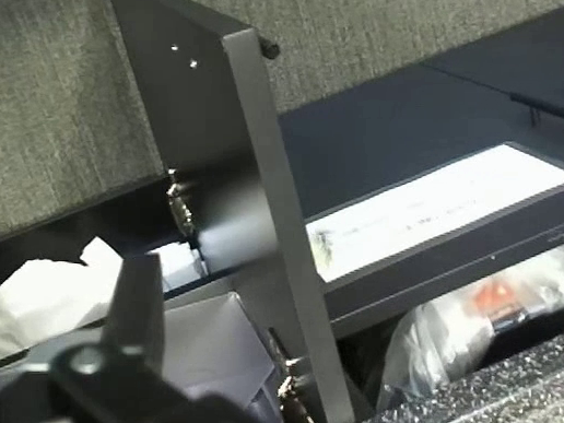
| measured depth of the surface at (521, 312) | 33.5 in |
| the surface at (63, 230) distance to camera | 50.9 in |
| larger camera distance the surface at (10, 328) or the surface at (429, 200) | the surface at (10, 328) |
| the surface at (28, 305) or the surface at (521, 244) farther away | the surface at (28, 305) |
| 3D dist the surface at (63, 230) to the surface at (28, 305) | 8.8 in |
| camera depth of the surface at (413, 177) | 34.7 in |
